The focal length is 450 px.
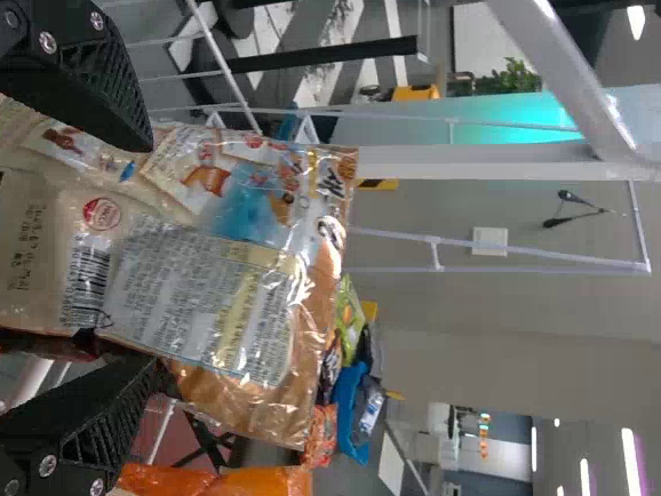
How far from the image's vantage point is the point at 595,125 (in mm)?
218

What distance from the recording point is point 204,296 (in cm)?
19.4

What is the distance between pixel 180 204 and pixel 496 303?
142.0cm

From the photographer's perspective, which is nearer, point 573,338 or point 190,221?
point 190,221

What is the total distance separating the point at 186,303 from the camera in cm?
19.1

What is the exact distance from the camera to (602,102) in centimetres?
20.8

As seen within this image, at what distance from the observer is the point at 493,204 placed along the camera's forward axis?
167.0 centimetres

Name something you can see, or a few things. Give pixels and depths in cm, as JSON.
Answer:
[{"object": "tan snack bag", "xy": [231, 311], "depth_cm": 19.5}]

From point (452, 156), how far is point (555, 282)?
134.5 centimetres

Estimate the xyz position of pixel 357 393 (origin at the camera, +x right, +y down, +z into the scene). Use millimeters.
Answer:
(81, 441, 1357)

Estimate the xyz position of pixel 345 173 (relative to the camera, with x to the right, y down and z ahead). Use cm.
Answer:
(0.8, -4.1, 24.9)

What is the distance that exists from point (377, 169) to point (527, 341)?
1.358m

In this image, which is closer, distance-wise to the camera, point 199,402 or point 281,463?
point 199,402

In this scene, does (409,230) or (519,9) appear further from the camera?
(409,230)

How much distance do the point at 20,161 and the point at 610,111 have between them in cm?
26.2

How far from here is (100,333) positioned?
0.182 meters

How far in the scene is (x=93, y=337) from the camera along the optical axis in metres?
0.185

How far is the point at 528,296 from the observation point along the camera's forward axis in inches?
56.83
